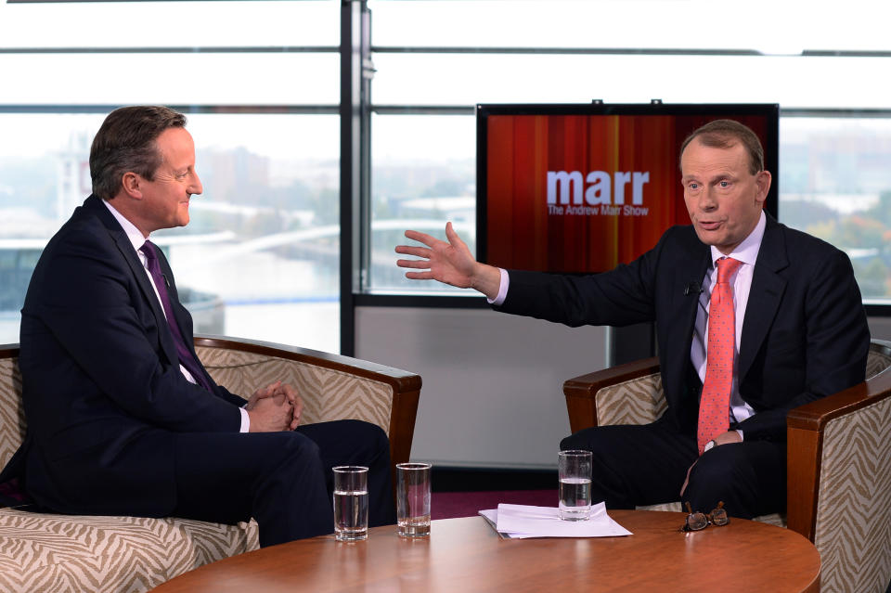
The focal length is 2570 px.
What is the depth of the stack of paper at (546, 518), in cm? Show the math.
Endpoints: (480, 511), (631, 534)
Physical size: about 26.7 cm
Size in pixels = sqrt((631 - 480)^2 + (534 - 511)^2) = 153 px
Distance from the camera = focal length * physical size / size in pixels = 2570 * 26.7 / 153 = 448.5 cm
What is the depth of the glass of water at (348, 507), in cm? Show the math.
Endpoints: (350, 465), (351, 540)
Physical size: about 12.8 cm
Size in pixels = sqrt((351 - 350)^2 + (540 - 465)^2) = 75 px
Distance from the camera = focal length * physical size / size in pixels = 2570 * 12.8 / 75 = 438.6 cm
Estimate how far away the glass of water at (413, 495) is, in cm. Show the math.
Endpoints: (413, 462), (415, 537)
Physical size: about 12.9 cm
Size in pixels = sqrt((415 - 413)^2 + (537 - 462)^2) = 75 px
Distance from the camera = focal length * physical size / size in pixels = 2570 * 12.9 / 75 = 442.0 cm
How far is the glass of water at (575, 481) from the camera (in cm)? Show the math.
Endpoints: (574, 449), (574, 521)
Physical size: about 12.5 cm
Size in pixels = 521 - 449 = 72 px
Distance from the camera = focal length * physical size / size in pixels = 2570 * 12.5 / 72 = 446.2 cm
